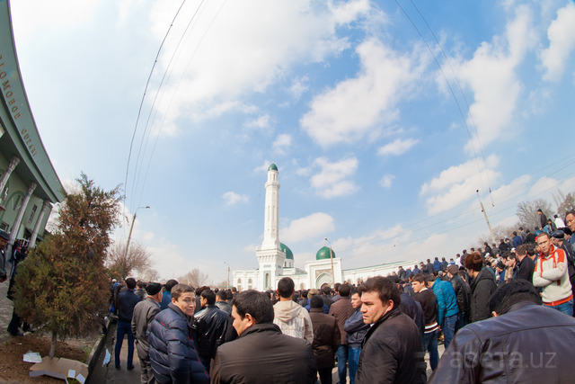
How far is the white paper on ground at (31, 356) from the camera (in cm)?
476.6
